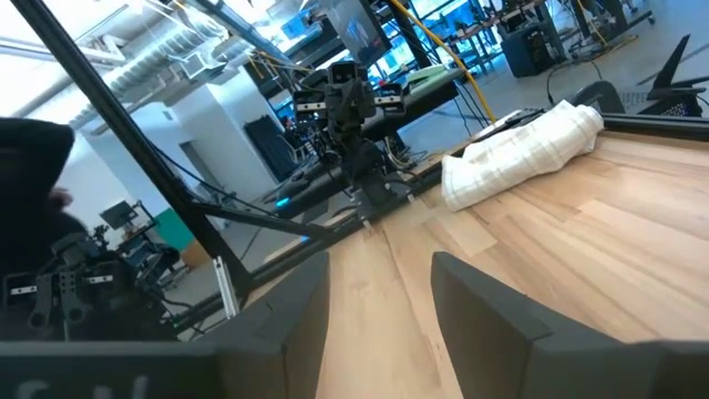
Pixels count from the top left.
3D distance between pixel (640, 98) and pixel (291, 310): 124 cm
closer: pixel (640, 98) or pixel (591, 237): Pixel (591, 237)
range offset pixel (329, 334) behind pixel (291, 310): 42 cm
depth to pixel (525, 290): 36 cm
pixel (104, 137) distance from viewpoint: 434 cm
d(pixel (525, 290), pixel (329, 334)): 26 cm
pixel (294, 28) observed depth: 487 cm
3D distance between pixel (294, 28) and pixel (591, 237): 520 cm
